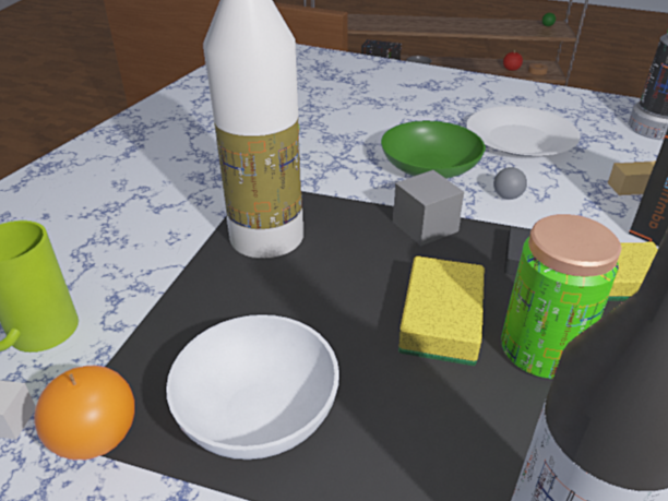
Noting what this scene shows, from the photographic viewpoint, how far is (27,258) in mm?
506

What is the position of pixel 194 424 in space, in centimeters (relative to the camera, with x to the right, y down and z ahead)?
(-11.2, 14.0, 47.4)

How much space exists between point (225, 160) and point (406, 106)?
1.589ft

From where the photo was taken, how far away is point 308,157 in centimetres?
86.0

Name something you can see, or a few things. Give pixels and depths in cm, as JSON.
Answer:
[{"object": "bottle", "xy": [255, 112], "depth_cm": 56.3}, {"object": "sponge", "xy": [443, 311], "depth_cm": 55.5}, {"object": "plate", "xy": [524, 130], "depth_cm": 92.1}]

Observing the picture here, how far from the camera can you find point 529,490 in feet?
1.139

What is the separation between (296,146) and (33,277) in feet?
0.920

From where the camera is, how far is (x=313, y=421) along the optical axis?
44.1 cm

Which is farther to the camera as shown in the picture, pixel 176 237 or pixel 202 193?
pixel 202 193

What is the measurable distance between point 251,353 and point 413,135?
0.470m

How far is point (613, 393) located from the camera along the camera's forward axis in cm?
27.0

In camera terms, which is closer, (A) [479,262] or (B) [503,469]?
(B) [503,469]

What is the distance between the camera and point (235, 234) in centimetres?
66.8

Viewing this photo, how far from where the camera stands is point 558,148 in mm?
853

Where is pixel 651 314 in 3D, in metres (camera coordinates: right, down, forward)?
(0.139, 0.028, 0.256)

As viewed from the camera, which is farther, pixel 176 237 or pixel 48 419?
pixel 176 237

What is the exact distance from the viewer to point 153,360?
21.71 inches

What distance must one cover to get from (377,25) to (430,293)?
1.646 m
